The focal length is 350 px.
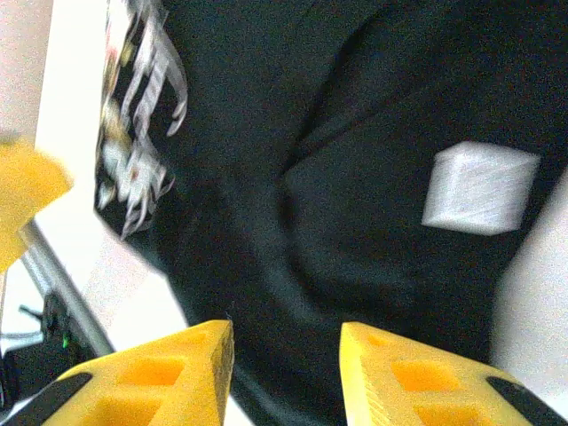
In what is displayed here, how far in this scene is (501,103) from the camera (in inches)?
4.85

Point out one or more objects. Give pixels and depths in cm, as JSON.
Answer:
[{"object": "t-shirt", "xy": [337, 177], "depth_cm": 15.2}, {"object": "white label", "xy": [480, 189], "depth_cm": 12.6}]

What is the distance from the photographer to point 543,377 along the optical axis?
13.3 cm

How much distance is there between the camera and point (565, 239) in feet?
0.417

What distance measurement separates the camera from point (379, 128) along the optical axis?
14.2 centimetres

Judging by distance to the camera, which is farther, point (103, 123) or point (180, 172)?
point (103, 123)

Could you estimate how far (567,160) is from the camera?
0.396 ft

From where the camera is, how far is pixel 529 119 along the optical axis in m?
0.120

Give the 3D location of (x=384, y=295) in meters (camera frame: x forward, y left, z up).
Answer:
(0.145, -0.043, -0.034)

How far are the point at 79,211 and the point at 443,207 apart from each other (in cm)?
40.9

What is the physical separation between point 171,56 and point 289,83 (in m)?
0.093

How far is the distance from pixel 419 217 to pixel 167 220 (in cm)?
16.9

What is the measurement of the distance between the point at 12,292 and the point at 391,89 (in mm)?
724

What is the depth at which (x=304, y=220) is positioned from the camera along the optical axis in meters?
0.162

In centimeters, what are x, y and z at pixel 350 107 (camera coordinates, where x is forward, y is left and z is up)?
(15.1, -2.9, 4.6)

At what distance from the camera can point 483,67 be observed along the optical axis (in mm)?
124

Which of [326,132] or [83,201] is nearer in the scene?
[326,132]

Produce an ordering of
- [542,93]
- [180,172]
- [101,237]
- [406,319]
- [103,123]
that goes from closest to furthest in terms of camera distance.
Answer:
[542,93]
[406,319]
[180,172]
[103,123]
[101,237]
